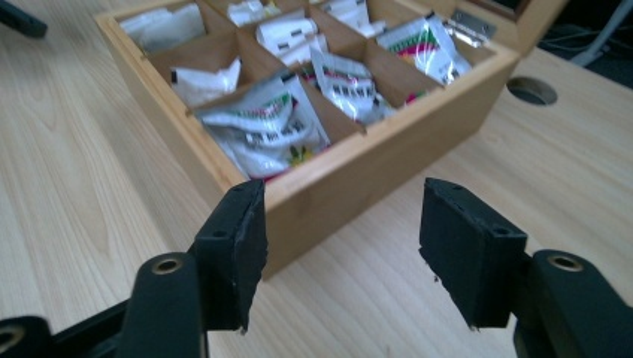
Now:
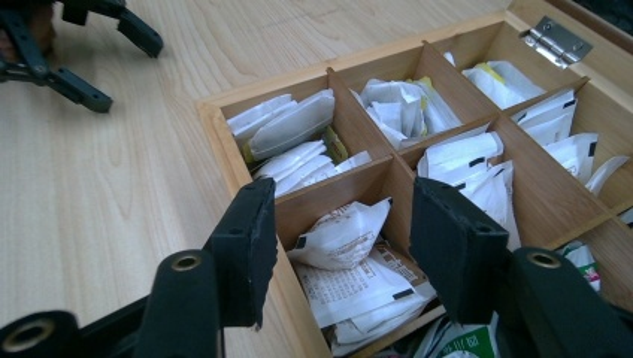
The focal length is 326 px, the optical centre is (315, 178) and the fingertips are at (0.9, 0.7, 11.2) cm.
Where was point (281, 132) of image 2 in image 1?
[164, 36]
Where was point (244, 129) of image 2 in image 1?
[133, 28]
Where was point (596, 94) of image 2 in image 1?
out of view
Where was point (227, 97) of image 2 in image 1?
[117, 11]
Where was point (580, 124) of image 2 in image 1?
[375, 17]
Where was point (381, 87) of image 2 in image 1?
[237, 8]
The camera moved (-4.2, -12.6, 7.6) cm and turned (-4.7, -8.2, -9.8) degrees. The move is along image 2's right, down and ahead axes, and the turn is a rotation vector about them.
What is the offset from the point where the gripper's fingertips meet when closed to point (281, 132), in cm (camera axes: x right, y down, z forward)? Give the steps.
Same point in image 1: (164, 36)
Lens distortion: small
With the camera's turn undone = (164, 36) rotated by (4.7, 8.2, 9.8) degrees = (240, -9)
Disparity in y = -9 - 132 = -141 px
Pixels from centre = -9 - 178 = -187 px
Depth = (focal length * move down - pixels from centre * move ahead) / disparity = (326 * (-12.6) - (-187) * 7.6) / (-141) = (-4107.6 - (-1421.2)) / (-141) = -2686.4 / (-141) = 19.1 cm
Right of the camera = (x - centre x) * depth / focal length = (281 - 315) * 19.1 / 326 = -2.0 cm
Down from the camera = (y - centre y) * depth / focal length = (132 - 178) * 19.1 / 326 = -2.7 cm
Offset = (right, down, depth) - fingertips = (-2.0, -2.7, 19.1) - (0.9, 0.7, 11.2) = (-2.9, -3.4, 7.9) cm
Is that point where the fingertips would close? no
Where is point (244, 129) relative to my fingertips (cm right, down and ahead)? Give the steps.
Same point in image 1: (133, 28)
Lens distortion: small
With the camera's turn undone = (133, 28) rotated by (4.7, 8.2, 9.8) degrees = (212, -20)
Disparity in y = -20 - 129 = -149 px
Pixels from centre = -20 - 178 = -198 px
Depth = (focal length * move down - pixels from centre * move ahead) / disparity = (326 * (-12.6) - (-198) * 7.6) / (-149) = (-4107.6 - (-1504.8)) / (-149) = -2602.8 / (-149) = 17.5 cm
Right of the camera = (x - centre x) * depth / focal length = (244 - 315) * 17.5 / 326 = -3.8 cm
Down from the camera = (y - centre y) * depth / focal length = (129 - 178) * 17.5 / 326 = -2.6 cm
Offset = (right, down, depth) - fingertips = (-3.8, -2.6, 17.5) - (0.9, 0.7, 11.2) = (-4.7, -3.3, 6.3) cm
Is that point where the fingertips would close? no
